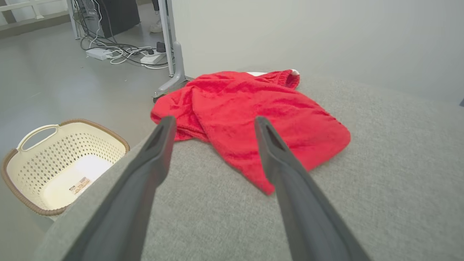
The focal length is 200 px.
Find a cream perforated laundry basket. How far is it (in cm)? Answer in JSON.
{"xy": [64, 164], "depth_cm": 66.2}
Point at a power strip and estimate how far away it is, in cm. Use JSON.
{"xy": [100, 53], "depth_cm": 157.2}
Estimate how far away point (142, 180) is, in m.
0.071
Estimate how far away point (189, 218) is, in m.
0.185
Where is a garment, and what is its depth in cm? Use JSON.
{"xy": [233, 114], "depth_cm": 25.7}
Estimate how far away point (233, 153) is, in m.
0.219
